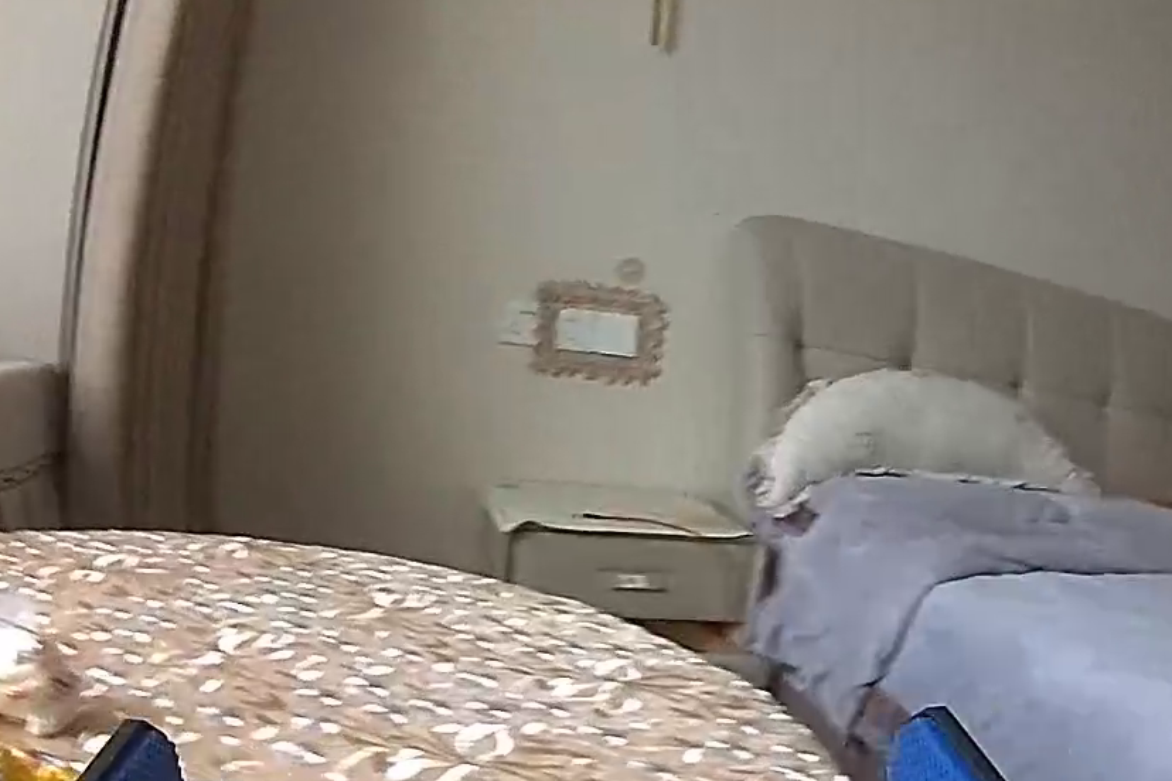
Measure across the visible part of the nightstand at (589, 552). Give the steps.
True span ≈ 46.8 cm
Endpoints: (493, 545), (750, 566)
Apparent span = √((750 − 493)² + (566 − 545)²) = 258 px
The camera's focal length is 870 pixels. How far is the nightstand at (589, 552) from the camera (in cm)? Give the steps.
Depth = focal length × true span / apparent span = 870 × 46.8 / 258 = 157.8 cm
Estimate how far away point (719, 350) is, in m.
1.843
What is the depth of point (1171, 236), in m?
1.998
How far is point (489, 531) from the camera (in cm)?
166.0
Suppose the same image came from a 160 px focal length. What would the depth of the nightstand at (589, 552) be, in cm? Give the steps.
Depth = focal length × true span / apparent span = 160 × 46.8 / 258 = 29.0 cm
